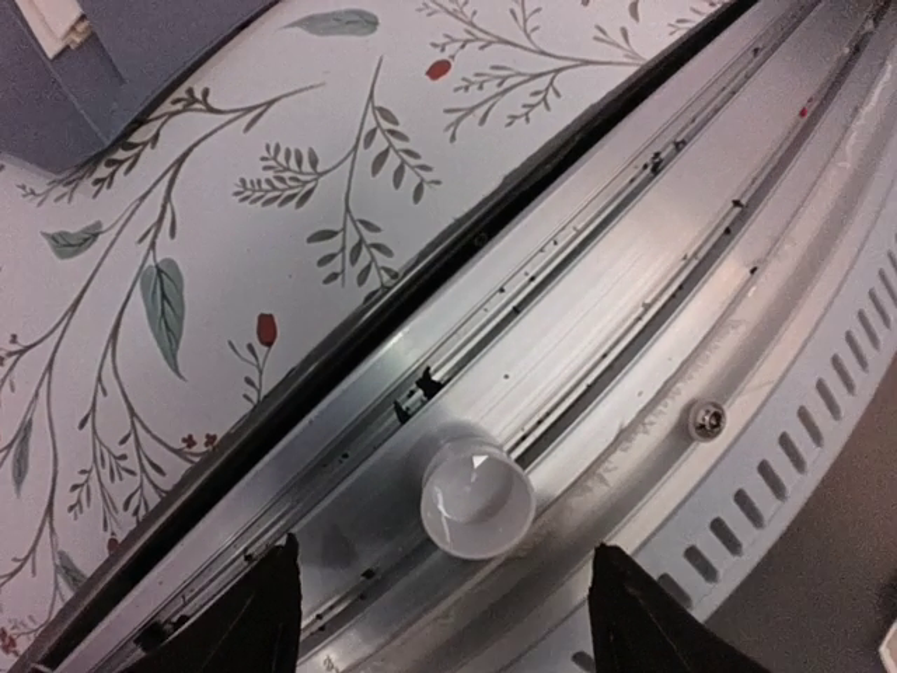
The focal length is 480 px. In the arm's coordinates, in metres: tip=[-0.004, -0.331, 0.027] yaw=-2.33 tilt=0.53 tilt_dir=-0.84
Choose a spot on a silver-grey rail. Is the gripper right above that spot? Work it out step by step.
Silver-grey rail: at (631, 281)
Going straight down, the gripper lands at: (443, 548)
Error right in the image ≈ 0.051 m
Error up in the image ≈ 0.067 m
Image right, in the arm's axes = (cos(yaw), sin(yaw)) = (cos(-2.33), sin(-2.33)) = (-0.688, -0.725)
Image up, in the arm's axes = (-sin(yaw), cos(yaw)) = (0.725, -0.688)
Move = error right · image right + error up · image up = 0.051 · (-0.688, -0.725) + 0.067 · (0.725, -0.688) = (0.013, -0.083) m
Target = tip + move = (-0.004, -0.331) + (0.013, -0.083) = (0.009, -0.414) m
Length of the move = √(0.013² + (-0.083)²) = 0.084 m
Lined up (within 0.02 m)? 0.084 ≥ 0.02, so no
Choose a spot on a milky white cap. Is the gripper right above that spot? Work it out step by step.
Milky white cap: at (475, 498)
Going straight down, the gripper lands at: (443, 548)
Error right in the image ≈ 0.009 m
Error up in the image ≈ 0.011 m
Image right, in the arm's axes = (cos(yaw), sin(yaw)) = (cos(-2.33), sin(-2.33)) = (-0.688, -0.725)
Image up, in the arm's axes = (-sin(yaw), cos(yaw)) = (0.725, -0.688)
Move = error right · image right + error up · image up = 0.009 · (-0.688, -0.725) + 0.011 · (0.725, -0.688) = (0.002, -0.014) m
Target = tip + move = (-0.004, -0.331) + (0.002, -0.014) = (-0.002, -0.345) m
Length of the move = √(0.002² + (-0.014)²) = 0.014 m
Lined up (within 0.02 m)? 0.014 < 0.02, so yes
